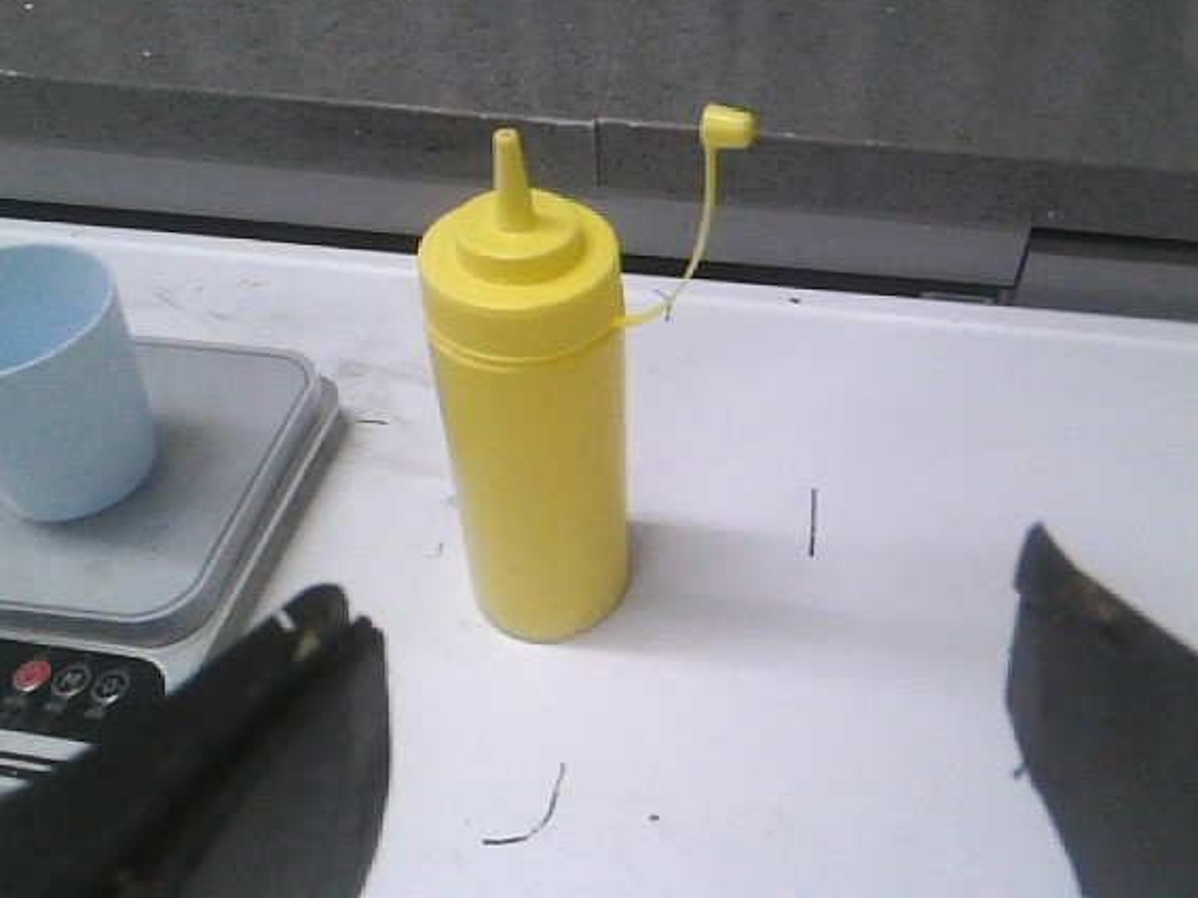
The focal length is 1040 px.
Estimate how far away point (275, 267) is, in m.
0.578
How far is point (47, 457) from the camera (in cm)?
36.0
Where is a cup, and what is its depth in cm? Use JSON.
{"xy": [77, 427], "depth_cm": 35.8}
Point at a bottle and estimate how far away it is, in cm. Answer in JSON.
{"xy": [518, 269], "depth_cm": 29.5}
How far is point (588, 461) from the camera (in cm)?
34.2
